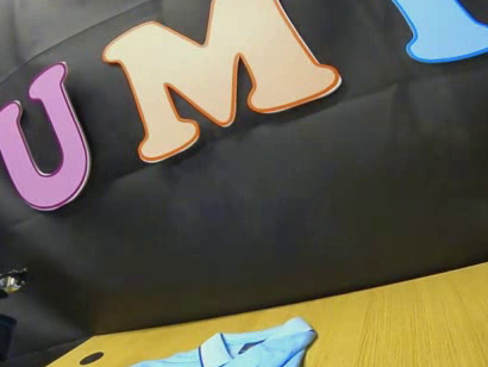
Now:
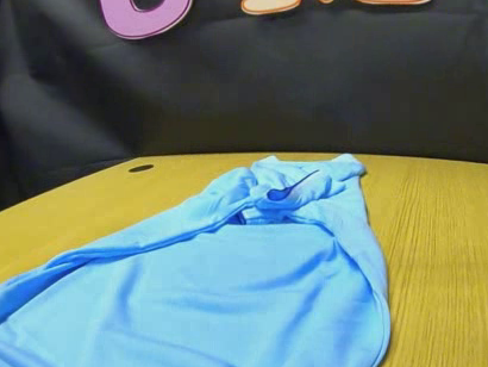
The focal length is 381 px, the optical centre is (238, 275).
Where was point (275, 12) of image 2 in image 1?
[176, 154]
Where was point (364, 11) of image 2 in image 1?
[272, 123]
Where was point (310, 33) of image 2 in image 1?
[221, 170]
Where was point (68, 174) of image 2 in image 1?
[31, 357]
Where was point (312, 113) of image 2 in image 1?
[251, 263]
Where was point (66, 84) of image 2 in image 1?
[0, 264]
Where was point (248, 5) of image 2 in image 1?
[145, 151]
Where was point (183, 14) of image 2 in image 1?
[86, 175]
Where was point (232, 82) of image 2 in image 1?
[158, 245]
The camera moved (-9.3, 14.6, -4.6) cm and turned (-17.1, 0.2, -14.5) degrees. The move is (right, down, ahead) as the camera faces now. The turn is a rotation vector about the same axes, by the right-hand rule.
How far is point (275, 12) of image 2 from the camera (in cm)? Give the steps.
Same point in image 1: (176, 154)
Lens distortion: too large to triangulate
Depth by eye ~ 56.1 cm
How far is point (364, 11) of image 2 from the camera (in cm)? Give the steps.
Same point in image 1: (272, 123)
Lens distortion: too large to triangulate
Depth by eye ~ 50.3 cm
